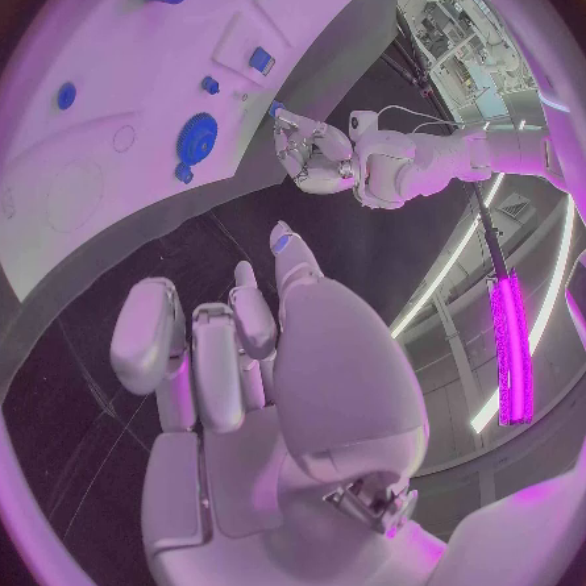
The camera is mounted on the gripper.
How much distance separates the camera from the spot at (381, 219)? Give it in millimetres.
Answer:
Roughly 1014 mm.
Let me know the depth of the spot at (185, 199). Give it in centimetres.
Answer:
Roughly 26.4 cm.
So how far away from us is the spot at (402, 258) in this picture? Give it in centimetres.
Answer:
Roughly 108.3 cm.
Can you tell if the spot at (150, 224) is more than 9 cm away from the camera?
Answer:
Yes.
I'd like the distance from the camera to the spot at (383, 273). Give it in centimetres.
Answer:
Roughly 111.7 cm.
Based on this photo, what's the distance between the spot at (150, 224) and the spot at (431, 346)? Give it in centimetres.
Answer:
Roughly 331.8 cm.
